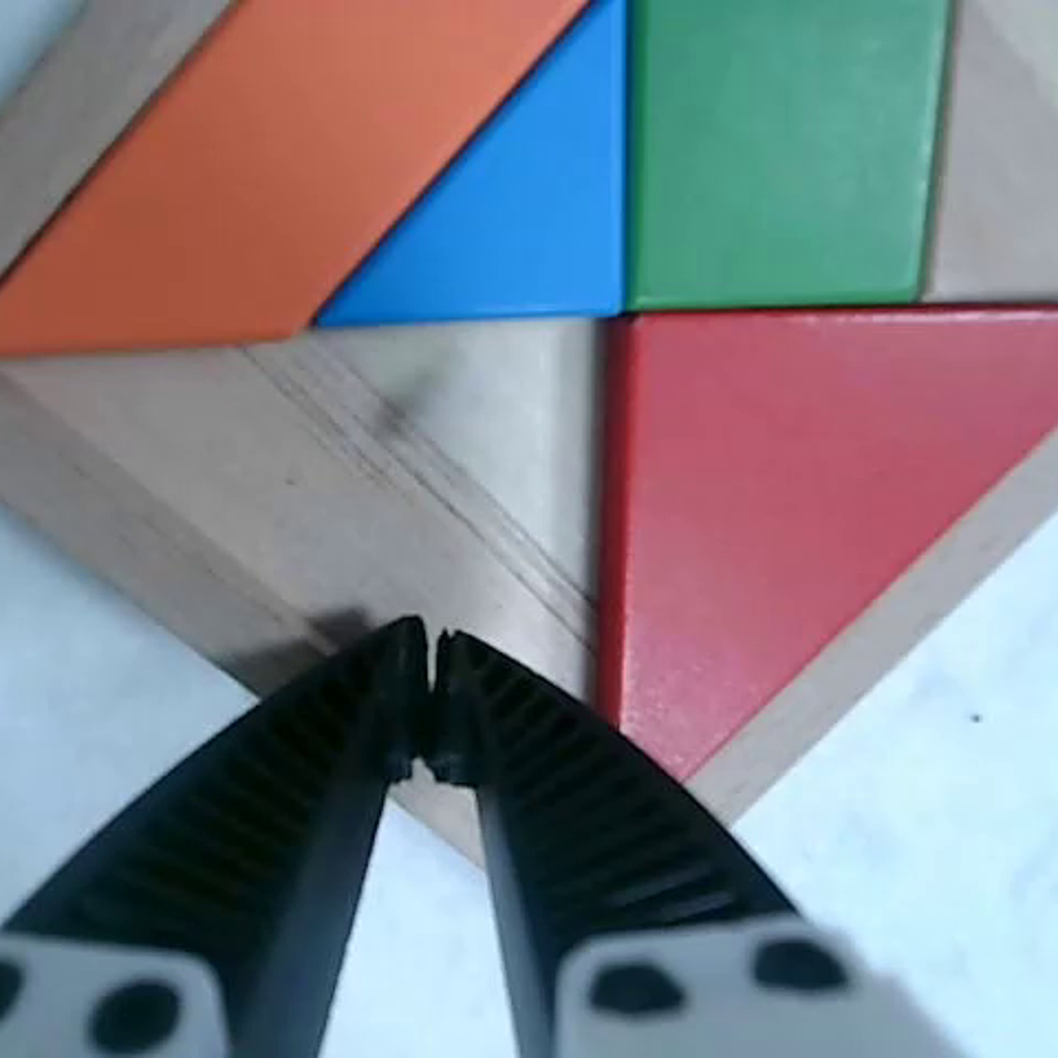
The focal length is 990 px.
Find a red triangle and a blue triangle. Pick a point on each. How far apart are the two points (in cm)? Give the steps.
Red triangle: at (803, 488), depth: about 14.0 cm
Blue triangle: at (505, 221), depth: about 12.4 cm
Gap across the image: about 5.3 cm
Depth gap = 14.0 - 12.4 = 1.6 cm
Distance = sqrt(gap across the image^2 + depth gap^2) = sqrt(5.3^2 + 1.6^2) = 5.5 cm
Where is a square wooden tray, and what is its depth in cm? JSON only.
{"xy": [166, 519], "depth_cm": 13.0}
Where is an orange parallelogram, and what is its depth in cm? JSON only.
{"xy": [263, 166], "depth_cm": 11.6}
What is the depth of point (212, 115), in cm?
11.4
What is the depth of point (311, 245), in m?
0.12
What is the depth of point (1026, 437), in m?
0.14
